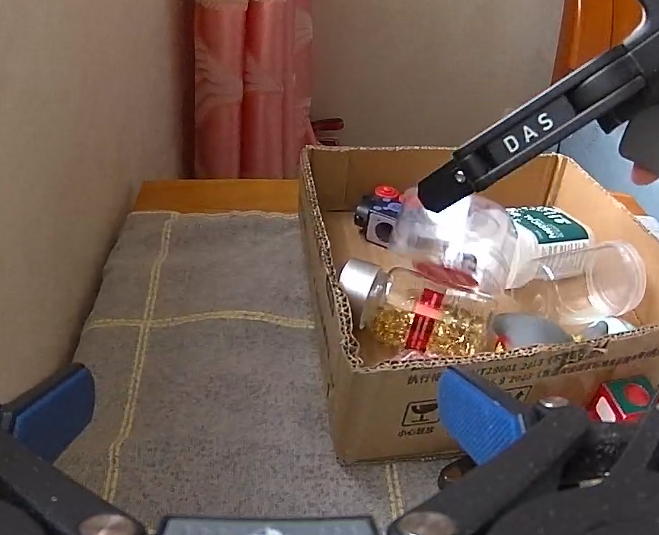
what depth is point [586, 256] at
Measure in mm. A rough figure will do.
About 367 millimeters.
Is point [431, 454] farther from the camera than point [585, 255]? Answer yes or no.
No.
So how far away from us is point [351, 151] in this picture in mm? A rough figure will do.
About 438 millimeters.
